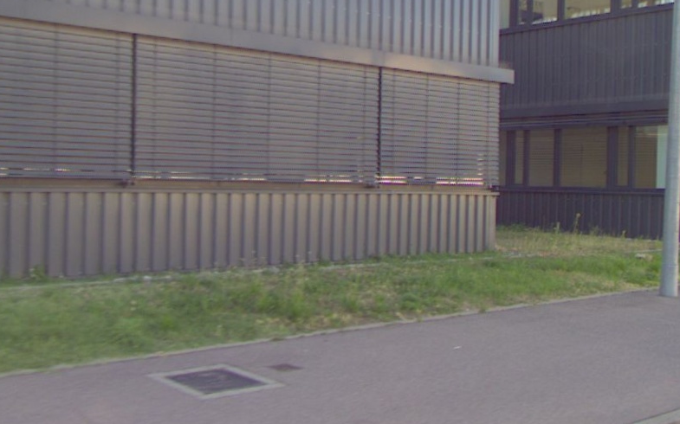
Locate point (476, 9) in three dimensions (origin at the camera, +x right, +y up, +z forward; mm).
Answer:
(1985, 2880, 12974)

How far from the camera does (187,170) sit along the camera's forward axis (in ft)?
31.1

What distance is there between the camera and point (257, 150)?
1015 cm

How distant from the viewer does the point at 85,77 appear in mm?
8564

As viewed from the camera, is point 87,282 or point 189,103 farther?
point 189,103

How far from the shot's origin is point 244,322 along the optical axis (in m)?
7.60

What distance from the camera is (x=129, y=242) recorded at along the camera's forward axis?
911cm

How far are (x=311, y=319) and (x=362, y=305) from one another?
842mm

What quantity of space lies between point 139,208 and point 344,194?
120 inches

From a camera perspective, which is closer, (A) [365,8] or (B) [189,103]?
(B) [189,103]

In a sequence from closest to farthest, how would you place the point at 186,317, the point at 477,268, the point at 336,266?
the point at 186,317, the point at 336,266, the point at 477,268

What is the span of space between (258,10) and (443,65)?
10.3 feet

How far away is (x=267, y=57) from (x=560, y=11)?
439 inches

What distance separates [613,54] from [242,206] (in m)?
11.3

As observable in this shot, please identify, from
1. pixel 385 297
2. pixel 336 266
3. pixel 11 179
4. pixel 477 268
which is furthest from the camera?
pixel 477 268

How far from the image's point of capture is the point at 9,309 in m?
6.93

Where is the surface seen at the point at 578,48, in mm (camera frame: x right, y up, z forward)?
(5060, 3423, 19277)

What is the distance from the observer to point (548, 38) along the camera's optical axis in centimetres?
1979

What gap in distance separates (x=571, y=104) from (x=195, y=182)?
11637mm

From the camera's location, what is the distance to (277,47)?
33.5 ft

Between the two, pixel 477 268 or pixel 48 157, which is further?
pixel 477 268

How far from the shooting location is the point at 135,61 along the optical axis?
907 cm

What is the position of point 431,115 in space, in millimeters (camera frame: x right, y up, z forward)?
(1252, 1301, 12264)
